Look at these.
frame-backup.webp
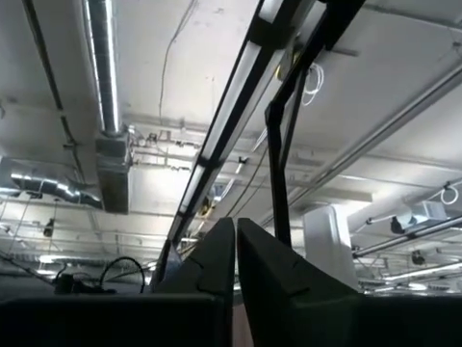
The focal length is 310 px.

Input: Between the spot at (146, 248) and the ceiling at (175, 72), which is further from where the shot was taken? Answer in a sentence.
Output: The spot at (146, 248) is further.
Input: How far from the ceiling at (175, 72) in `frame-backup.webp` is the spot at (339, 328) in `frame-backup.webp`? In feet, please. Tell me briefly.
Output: About 5.0 feet.
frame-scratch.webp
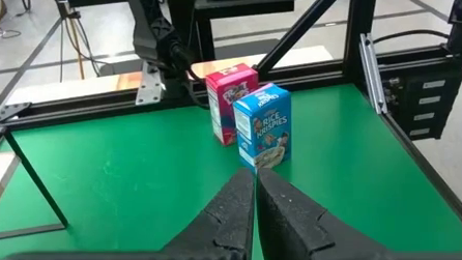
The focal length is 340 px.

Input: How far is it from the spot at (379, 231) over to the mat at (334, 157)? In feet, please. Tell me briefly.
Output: 0.5 feet
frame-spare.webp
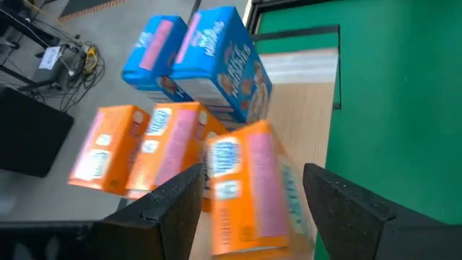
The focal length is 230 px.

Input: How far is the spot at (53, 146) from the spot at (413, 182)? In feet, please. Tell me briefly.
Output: ~8.3 feet
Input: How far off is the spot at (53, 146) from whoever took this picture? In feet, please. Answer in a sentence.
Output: It's 6.7 feet away.
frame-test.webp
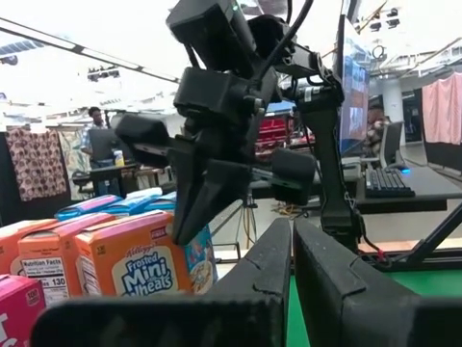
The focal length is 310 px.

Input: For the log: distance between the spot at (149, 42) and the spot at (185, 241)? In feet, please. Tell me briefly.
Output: Looks like 16.3 feet.
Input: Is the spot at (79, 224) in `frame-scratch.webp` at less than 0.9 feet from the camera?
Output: no
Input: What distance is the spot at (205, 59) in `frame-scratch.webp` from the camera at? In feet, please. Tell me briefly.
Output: 3.8 feet.
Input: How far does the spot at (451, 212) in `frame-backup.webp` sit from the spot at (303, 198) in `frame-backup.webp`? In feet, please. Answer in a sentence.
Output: They're about 3.9 feet apart.
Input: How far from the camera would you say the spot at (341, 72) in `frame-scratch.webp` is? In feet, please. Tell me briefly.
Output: Depth: 2.3 feet.
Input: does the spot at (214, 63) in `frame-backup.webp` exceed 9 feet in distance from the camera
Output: no
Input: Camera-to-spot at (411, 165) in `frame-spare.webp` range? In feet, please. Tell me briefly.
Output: Maybe 1.1 feet.
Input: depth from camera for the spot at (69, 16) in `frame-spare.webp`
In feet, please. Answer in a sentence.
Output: The camera is 10.9 feet from the spot at (69, 16) in `frame-spare.webp`.
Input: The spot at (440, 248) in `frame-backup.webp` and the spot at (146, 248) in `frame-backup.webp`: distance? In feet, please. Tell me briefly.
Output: Estimated: 10.5 feet.
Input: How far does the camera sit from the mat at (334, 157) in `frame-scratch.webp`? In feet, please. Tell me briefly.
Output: Looks like 1.8 feet.
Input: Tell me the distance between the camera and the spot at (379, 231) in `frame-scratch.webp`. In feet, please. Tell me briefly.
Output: Looks like 1.4 feet.
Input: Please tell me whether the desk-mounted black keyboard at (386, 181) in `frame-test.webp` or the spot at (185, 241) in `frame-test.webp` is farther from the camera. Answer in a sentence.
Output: The desk-mounted black keyboard at (386, 181) in `frame-test.webp` is more distant.
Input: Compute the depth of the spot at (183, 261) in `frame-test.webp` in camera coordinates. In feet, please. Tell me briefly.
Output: 1.1 feet or so.
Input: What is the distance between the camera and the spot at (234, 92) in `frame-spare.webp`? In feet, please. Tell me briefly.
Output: Somewhere near 0.7 feet.
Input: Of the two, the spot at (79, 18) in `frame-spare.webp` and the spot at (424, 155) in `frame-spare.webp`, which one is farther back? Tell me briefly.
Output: The spot at (79, 18) in `frame-spare.webp`, by depth.
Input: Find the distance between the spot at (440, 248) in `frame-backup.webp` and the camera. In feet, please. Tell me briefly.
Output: Roughly 11.0 feet.
